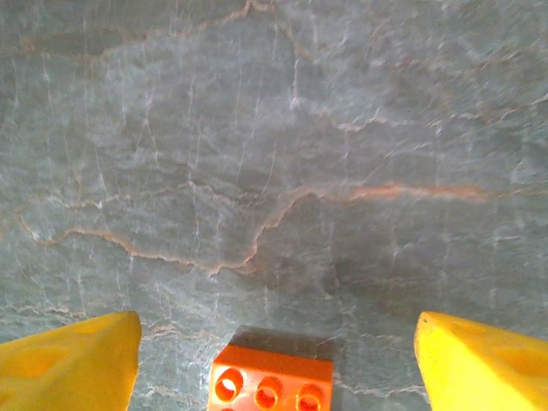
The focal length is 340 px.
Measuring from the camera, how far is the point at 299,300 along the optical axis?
147 mm

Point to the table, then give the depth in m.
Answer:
[282,155], 0.152 m

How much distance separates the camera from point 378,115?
0.146m

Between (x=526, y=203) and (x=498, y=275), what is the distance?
0.031 meters

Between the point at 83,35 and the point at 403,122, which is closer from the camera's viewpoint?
the point at 403,122

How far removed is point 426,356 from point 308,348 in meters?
0.066

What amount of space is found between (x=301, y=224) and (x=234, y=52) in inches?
3.45

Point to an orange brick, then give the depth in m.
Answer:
(271, 382), 0.128 m

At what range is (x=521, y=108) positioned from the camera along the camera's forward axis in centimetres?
13.6

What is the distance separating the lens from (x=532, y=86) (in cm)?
13.6

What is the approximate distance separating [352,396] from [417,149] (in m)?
0.109

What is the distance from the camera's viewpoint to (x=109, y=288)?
0.534 ft

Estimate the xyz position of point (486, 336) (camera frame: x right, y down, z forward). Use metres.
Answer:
(0.048, 0.030, 0.075)

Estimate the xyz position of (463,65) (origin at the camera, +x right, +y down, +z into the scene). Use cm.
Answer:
(7.9, -5.8, 14.1)

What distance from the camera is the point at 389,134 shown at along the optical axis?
144mm

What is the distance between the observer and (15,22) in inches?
7.14

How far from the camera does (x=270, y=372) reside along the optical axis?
130 millimetres

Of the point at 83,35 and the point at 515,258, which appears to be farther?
the point at 83,35

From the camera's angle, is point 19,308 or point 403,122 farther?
point 19,308
